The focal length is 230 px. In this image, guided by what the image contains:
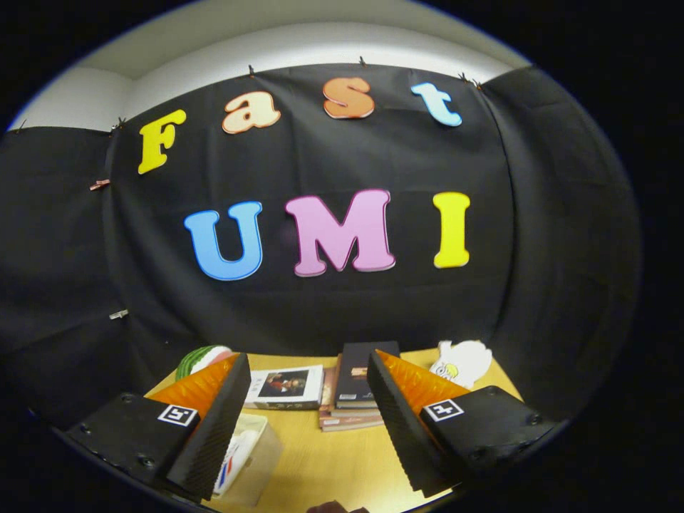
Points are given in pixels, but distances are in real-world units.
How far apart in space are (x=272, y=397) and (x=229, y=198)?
2.697 ft

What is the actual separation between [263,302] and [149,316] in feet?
2.208

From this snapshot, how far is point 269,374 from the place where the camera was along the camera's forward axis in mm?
635

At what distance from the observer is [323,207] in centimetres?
83.8

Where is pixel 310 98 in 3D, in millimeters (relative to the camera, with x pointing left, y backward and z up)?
(98, -746, 747)

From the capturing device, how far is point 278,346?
37.03 inches

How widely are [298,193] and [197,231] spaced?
46.6 centimetres

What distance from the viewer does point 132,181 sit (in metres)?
0.763

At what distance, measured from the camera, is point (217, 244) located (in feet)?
2.808

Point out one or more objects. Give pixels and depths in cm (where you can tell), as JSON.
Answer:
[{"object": "white-covered book", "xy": [285, 386], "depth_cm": 55.8}, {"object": "pale translucent storage box", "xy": [256, 456]}, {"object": "white soft toy", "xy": [460, 362], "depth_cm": 53.4}, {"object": "wooden table", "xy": [331, 464]}]

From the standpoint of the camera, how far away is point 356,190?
2.713 ft

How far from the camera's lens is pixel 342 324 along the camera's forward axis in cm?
92.6

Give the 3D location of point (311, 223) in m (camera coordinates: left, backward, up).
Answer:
(0.109, -0.849, 0.141)

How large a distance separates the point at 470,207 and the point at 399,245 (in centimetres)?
36.4

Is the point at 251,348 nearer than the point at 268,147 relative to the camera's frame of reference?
No

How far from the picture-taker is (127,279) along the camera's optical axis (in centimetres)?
83.2

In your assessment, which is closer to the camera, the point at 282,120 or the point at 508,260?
the point at 282,120
